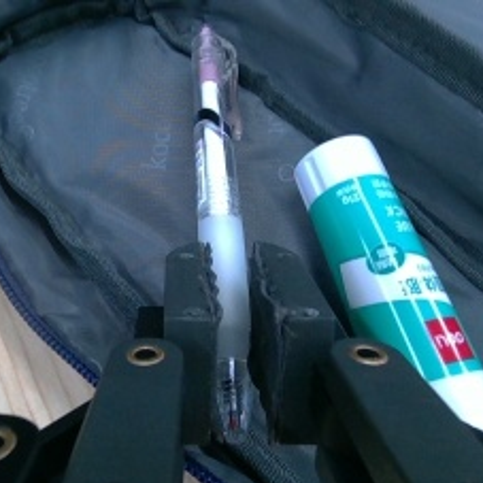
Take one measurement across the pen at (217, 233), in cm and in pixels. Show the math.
Actual size: about 1.0 cm
Edges: (198, 235), (241, 232)
Size in pixels = sqrt((241 - 198)^2 + (235 - 232)^2) = 43 px
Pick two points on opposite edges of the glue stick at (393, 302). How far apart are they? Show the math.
Actual size: about 2.4 cm
Edges: (352, 323), (440, 279)
Size in pixels = sqrt((440 - 352)^2 + (323 - 279)^2) = 98 px
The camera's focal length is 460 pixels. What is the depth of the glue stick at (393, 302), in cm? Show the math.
Depth = focal length * actual size / size in pixels = 460 * 2.4 / 98 = 11.3 cm
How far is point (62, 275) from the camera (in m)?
0.132
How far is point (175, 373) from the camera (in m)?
0.067
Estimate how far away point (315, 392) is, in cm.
7.7
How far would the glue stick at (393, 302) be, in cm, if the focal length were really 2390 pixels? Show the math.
Depth = focal length * actual size / size in pixels = 2390 * 2.4 / 98 = 58.5 cm
